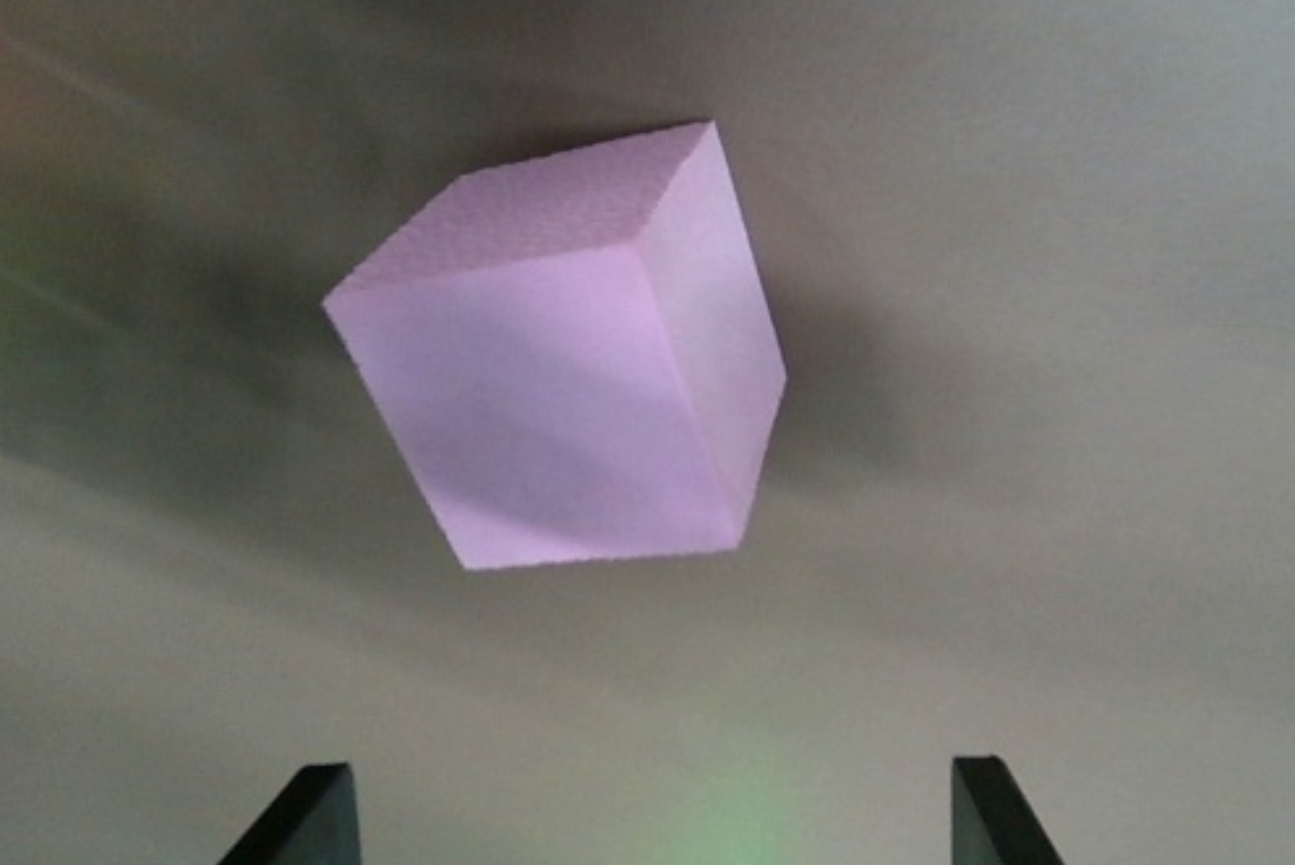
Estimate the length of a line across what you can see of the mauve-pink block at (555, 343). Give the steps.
Physical span ~ 8.2 cm
Edges: (511, 165), (610, 558)
Apparent span = sqrt((610 - 511)**2 + (558 - 165)**2) = 405 px
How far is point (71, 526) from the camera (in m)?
0.312
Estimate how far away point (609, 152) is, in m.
0.199
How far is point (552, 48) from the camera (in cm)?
20.0
